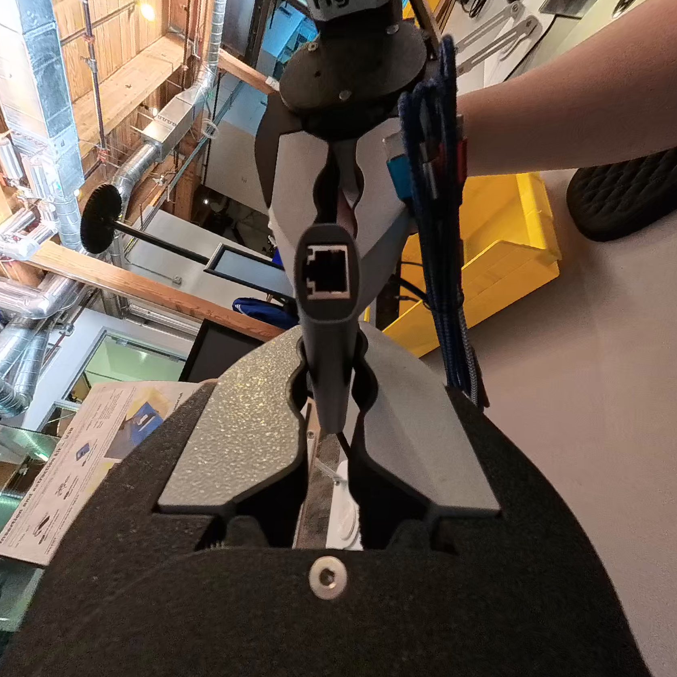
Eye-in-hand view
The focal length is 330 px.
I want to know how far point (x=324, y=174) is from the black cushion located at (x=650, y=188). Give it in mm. 326
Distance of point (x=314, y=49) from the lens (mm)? 173
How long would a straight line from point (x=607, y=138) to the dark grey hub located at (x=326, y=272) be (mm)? 289
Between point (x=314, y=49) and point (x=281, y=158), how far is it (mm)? 65
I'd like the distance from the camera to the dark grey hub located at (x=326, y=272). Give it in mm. 76
